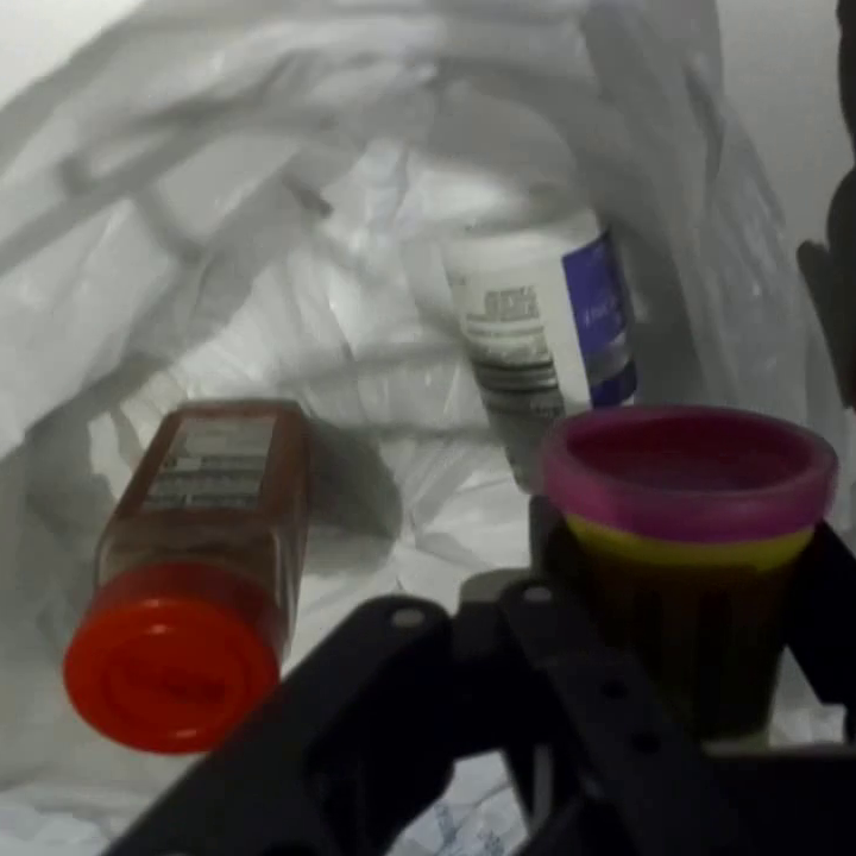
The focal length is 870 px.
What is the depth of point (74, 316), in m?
0.198
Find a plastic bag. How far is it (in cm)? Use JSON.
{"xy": [148, 253], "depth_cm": 19.4}
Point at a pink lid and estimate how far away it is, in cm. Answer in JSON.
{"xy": [677, 473], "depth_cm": 15.9}
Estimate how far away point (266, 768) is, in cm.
9.0
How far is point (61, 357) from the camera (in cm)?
20.2
